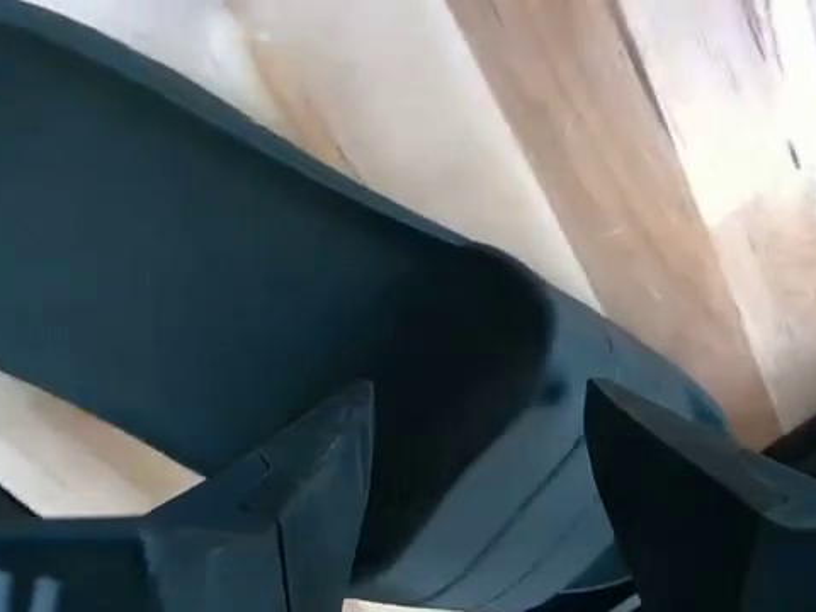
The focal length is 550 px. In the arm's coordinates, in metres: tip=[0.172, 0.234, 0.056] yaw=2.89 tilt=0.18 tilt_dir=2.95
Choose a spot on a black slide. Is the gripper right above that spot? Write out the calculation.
Black slide: pixel (221, 255)
Where the gripper would land: (430, 292)
Gap right in the picture ~ -0.061 m
Gap up in the picture ~ 0.015 m
Picture right, in the arm's axes = (cos(yaw), sin(yaw)) = (cos(2.89), sin(2.89)) = (-0.969, 0.249)
Picture up, in the arm's axes = (-sin(yaw), cos(yaw)) = (-0.249, -0.969)
Move = gap right * picture right + gap up * picture up = -0.061 * (-0.969, 0.249) + 0.015 * (-0.249, -0.969) = (0.055, -0.030) m
New position = tip + move = (0.172, 0.234) + (0.055, -0.030) = (0.227, 0.204) m
Length of the move = sqrt(0.055**2 + (-0.030)**2) = 0.063 m
Lined up (within 0.02 m)? 0.063 >= 0.02, so no
